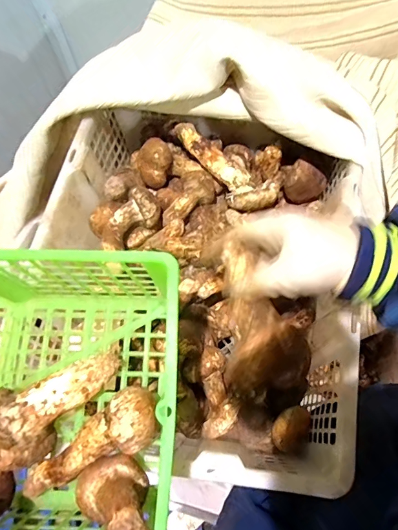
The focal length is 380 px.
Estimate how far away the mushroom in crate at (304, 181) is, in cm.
53.8
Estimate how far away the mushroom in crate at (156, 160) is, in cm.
51.3
